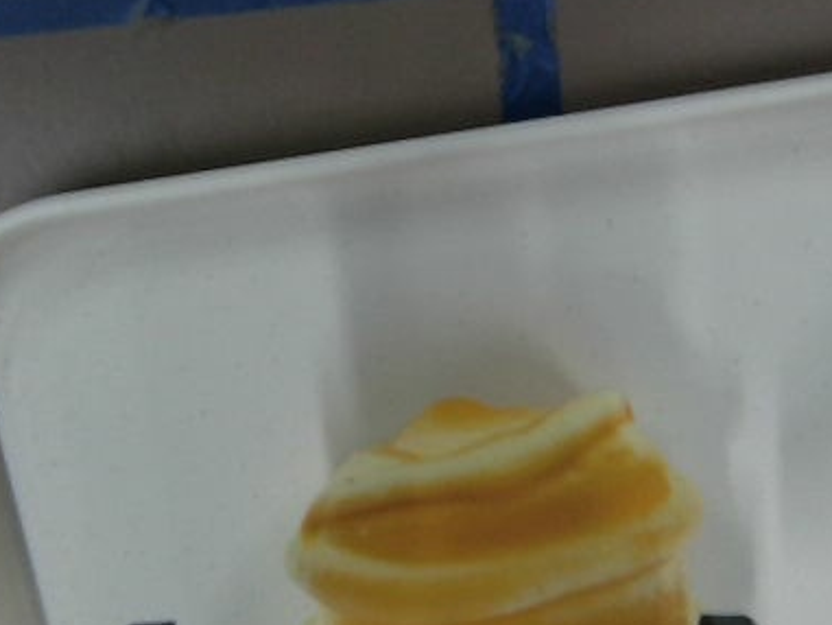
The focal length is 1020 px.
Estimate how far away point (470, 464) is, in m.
0.151
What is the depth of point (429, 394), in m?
0.179
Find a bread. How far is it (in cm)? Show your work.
Location: (496, 617)
Edge pixels: (314, 612), (692, 602)
Size in pixels = √((692 − 314)² + (612 − 602)²) = 378 px
Real size ≈ 5.8 cm
Distance from the camera = focal length × real size ÷ size in pixels = 1020 × 5.8 ÷ 378 = 15.7 cm
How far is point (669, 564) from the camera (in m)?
0.154
